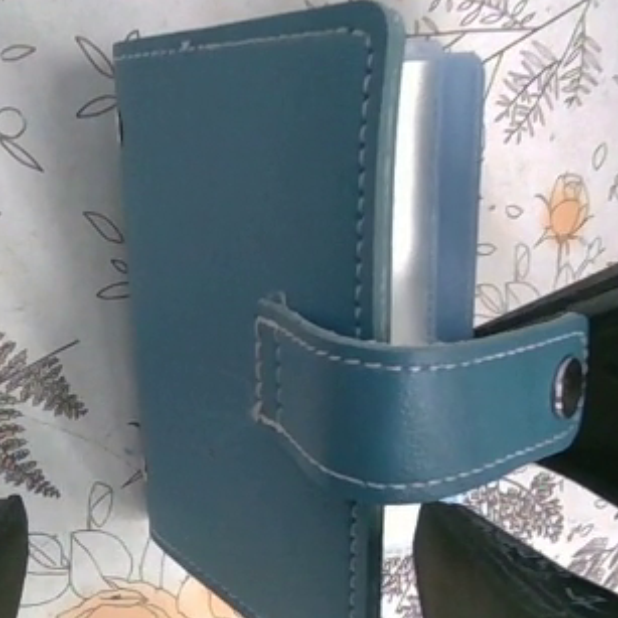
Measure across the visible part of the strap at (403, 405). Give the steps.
Real size ≈ 5.0 cm
Edges: (254, 397), (580, 415)
Size in the image = √((580 - 254)² + (415 - 397)²) = 326 px
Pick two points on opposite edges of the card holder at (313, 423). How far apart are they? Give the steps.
Real size ≈ 8.1 cm
Edges: (330, 6), (380, 569)
Size in the image = √((380 - 330)² + (569 - 6)²) = 565 px
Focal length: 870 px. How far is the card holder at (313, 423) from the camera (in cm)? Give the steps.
Depth = focal length × real size / size in the image = 870 × 8.1 / 565 = 12.5 cm
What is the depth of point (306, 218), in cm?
12.6
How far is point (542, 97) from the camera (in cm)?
25.1
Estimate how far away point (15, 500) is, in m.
0.145
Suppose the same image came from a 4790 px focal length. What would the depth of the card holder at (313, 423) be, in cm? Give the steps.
Depth = focal length × real size / size in the image = 4790 × 8.1 / 565 = 68.7 cm
